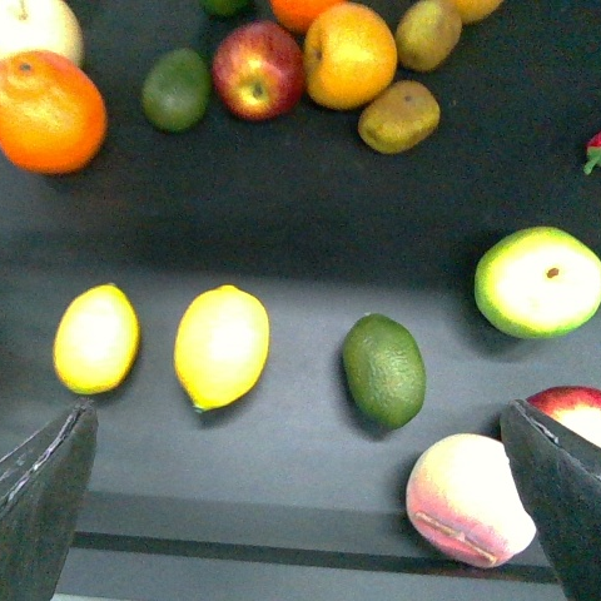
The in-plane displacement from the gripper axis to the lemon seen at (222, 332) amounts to 3 cm to the left and 10 cm down.
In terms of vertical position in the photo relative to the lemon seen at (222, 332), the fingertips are further down.
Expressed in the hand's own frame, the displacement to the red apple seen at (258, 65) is 1 cm to the left, 4 cm up and 37 cm forward.
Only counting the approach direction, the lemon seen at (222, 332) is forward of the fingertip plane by 19 cm.
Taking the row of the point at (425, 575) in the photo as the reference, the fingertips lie above it.
